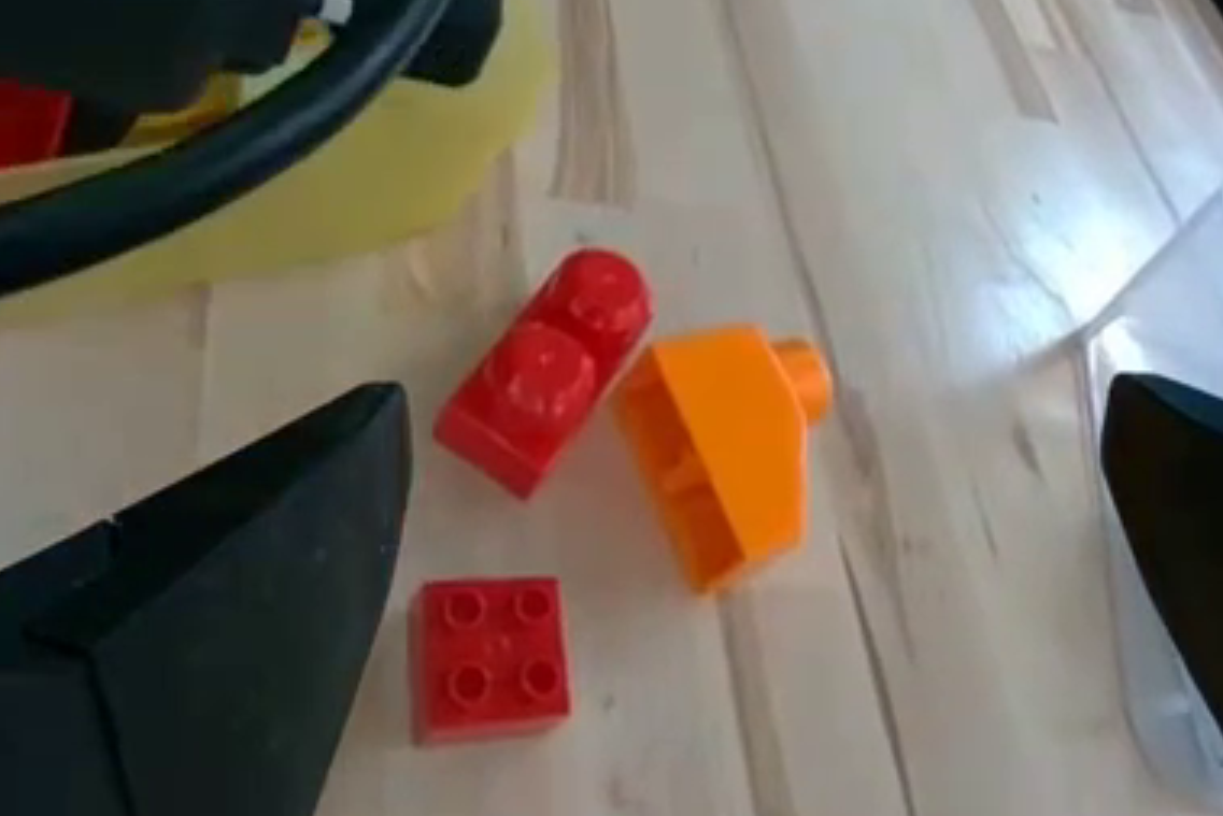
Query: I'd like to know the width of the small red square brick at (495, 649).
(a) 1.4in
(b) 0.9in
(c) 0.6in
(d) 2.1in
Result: (a)
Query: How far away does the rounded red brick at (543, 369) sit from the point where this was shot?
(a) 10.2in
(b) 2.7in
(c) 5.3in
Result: (a)
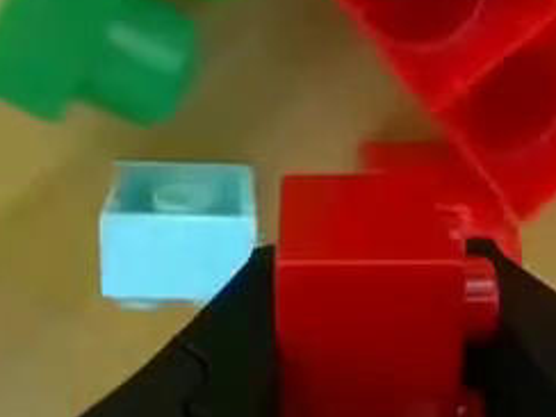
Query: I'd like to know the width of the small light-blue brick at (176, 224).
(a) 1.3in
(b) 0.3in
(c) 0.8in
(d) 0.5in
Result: (a)
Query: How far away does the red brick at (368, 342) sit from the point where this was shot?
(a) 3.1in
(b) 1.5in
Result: (a)
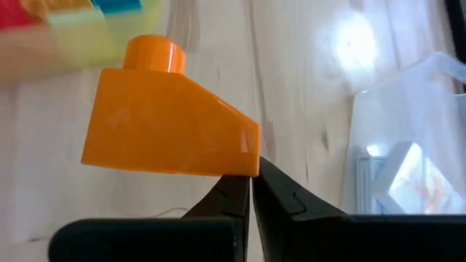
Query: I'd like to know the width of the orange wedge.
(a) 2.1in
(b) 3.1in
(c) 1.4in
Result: (a)
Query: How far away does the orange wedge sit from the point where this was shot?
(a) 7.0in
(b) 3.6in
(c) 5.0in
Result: (b)
